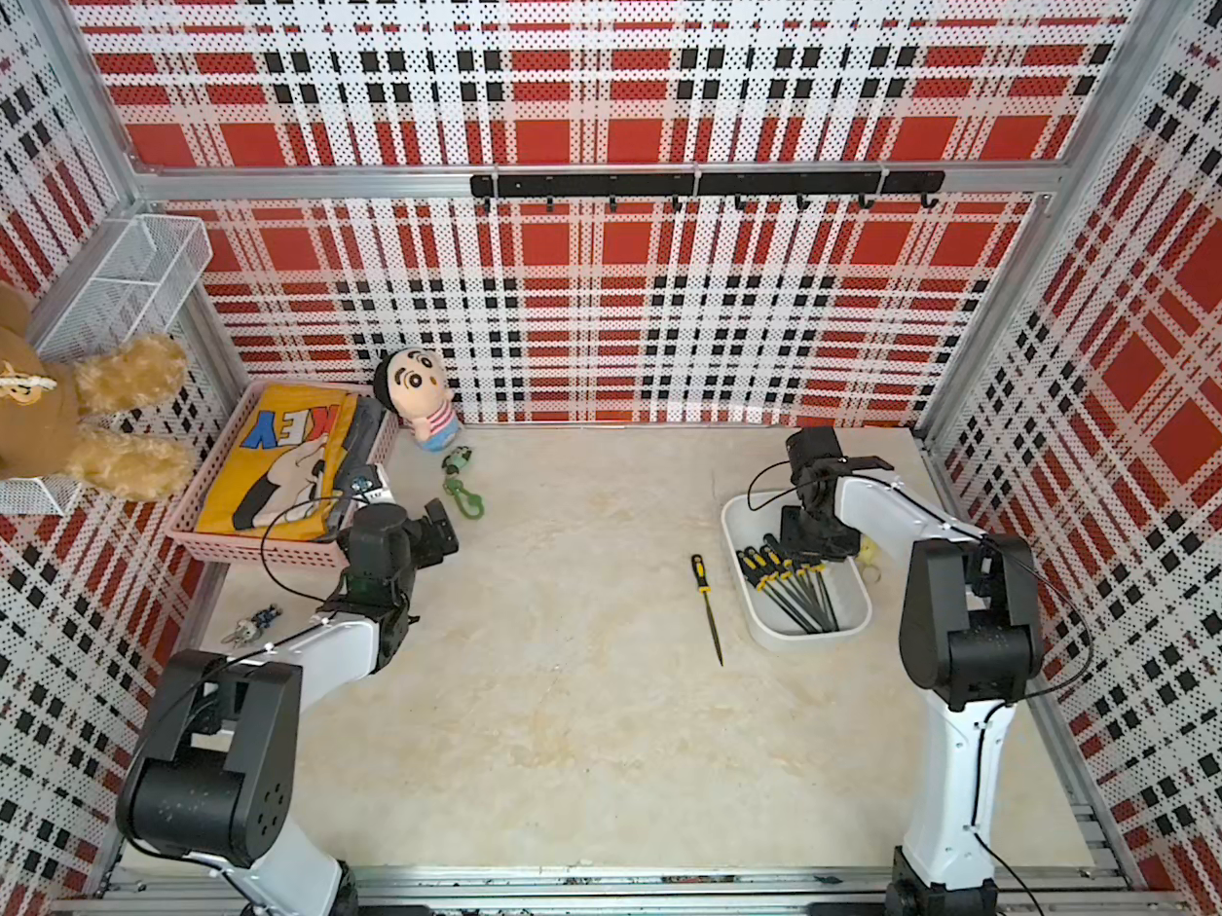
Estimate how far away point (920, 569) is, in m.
0.596
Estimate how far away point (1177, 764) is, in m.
0.785
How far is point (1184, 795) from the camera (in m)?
0.775
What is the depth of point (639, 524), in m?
1.128
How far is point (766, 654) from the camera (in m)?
0.969
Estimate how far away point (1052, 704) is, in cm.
97.3
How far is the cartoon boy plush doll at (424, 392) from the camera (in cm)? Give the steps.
Endpoints: (385, 354), (462, 431)
Physical span ~ 17.4 cm
Apparent span = sqrt((462 - 385)**2 + (431 - 354)**2) = 109 px
Focal length ~ 710 px
Distance = focal length * physical span / apparent span = 710 * 17.4 / 109 = 113.3 cm
